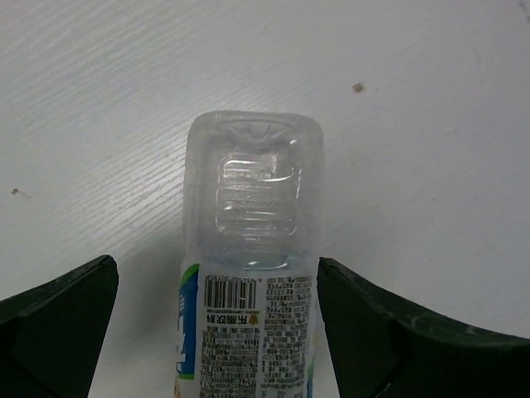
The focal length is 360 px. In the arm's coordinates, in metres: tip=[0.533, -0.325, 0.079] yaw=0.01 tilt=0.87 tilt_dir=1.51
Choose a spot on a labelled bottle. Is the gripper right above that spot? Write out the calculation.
Labelled bottle: pixel (255, 165)
Where the gripper would land: (215, 264)
Gap right in the image: about 0.016 m
Gap up in the image: about 0.042 m
Image right, in the arm's axes = (cos(yaw), sin(yaw)) = (cos(0.01), sin(0.01)) = (1.000, 0.010)
Image up, in the arm's axes = (-sin(yaw), cos(yaw)) = (-0.010, 1.000)
Move = gap right * image right + gap up * image up = 0.016 * (1.000, 0.010) + 0.042 * (-0.010, 1.000) = (0.016, 0.042) m
Goal = tip + move = (0.533, -0.325) + (0.016, 0.042) = (0.549, -0.283) m
Distance to move = sqrt(0.016^2 + 0.042^2) = 0.045 m
Lined up (within 0.02 m)? 0.045 >= 0.02, so no
